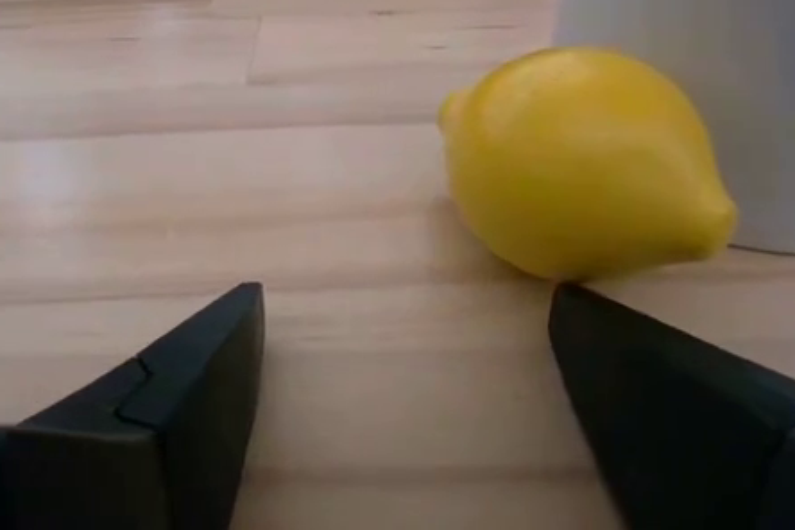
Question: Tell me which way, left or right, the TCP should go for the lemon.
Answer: To bring the tool in line with the lemon, nudge it right.

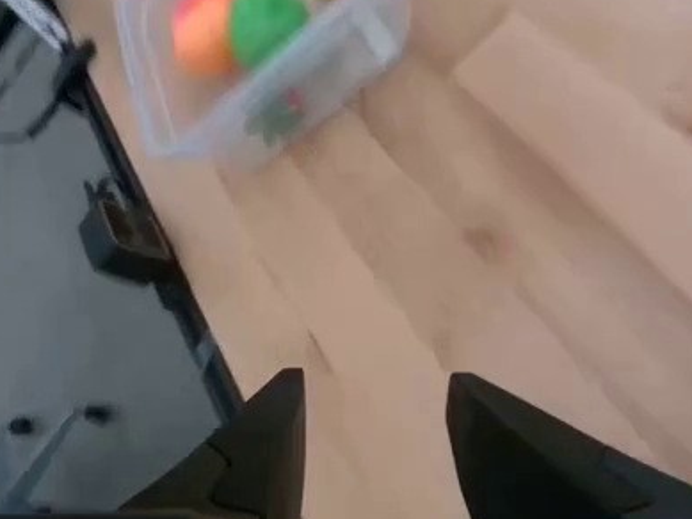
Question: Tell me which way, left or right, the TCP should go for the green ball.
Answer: To bring the tool in line with the green ball, nudge it left.

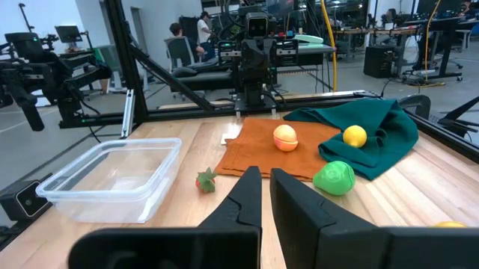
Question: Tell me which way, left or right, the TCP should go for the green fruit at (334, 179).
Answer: To bring the tool in line with the green fruit at (334, 179), nudge it right.

